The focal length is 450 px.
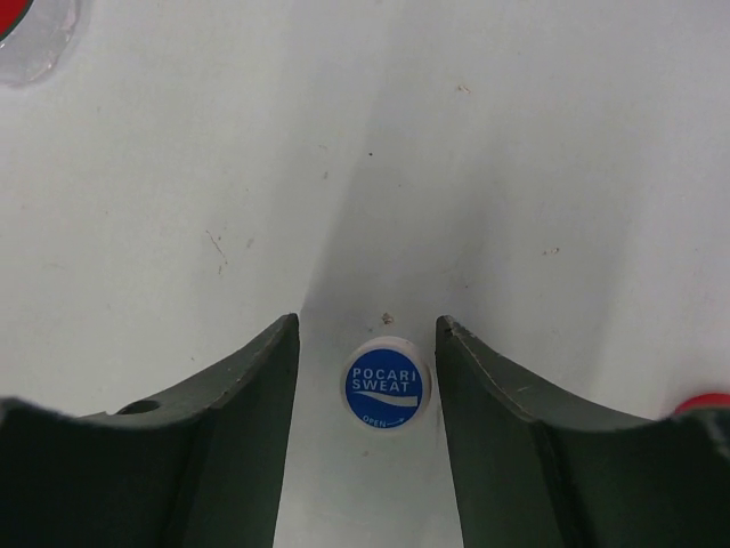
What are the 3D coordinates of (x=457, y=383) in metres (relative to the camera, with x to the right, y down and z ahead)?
(0.022, 0.027, 0.114)

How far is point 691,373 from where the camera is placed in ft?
0.451

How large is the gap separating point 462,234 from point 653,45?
9.1cm

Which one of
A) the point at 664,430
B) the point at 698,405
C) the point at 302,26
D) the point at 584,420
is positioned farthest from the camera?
the point at 302,26

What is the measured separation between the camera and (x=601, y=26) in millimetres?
153

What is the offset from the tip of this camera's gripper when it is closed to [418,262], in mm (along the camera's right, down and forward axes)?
(18, -22, 4)

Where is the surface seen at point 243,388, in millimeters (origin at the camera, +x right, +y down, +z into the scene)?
(-25, 22, 88)

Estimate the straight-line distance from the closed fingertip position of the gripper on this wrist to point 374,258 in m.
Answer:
0.024

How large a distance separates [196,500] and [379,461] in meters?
0.094

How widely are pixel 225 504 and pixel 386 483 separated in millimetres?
84

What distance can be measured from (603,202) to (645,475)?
12.4cm

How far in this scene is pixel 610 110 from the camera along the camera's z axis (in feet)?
0.490

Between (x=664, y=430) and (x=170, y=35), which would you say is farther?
(x=170, y=35)

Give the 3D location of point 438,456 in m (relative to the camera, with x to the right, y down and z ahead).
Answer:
(0.023, 0.059, 0.146)

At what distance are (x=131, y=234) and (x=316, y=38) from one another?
103 mm

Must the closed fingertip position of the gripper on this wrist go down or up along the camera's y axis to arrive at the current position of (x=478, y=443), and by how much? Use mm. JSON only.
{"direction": "down", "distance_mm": 18}

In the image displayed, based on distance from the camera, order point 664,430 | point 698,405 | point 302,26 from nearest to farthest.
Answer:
point 664,430
point 698,405
point 302,26

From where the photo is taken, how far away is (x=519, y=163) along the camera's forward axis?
15.2 cm

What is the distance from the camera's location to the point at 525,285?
0.148 m

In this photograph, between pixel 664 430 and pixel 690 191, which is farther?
pixel 690 191

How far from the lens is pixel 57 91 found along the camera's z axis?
7.24 inches

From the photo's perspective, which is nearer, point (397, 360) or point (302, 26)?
point (397, 360)

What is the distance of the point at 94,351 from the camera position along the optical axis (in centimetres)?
16.9

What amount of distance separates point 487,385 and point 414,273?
6.9cm

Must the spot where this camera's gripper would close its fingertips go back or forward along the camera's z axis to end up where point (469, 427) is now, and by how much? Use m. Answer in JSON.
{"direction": "back", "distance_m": 0.049}

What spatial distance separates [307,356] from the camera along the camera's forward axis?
0.156 meters

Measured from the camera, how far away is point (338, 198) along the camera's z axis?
0.526 feet
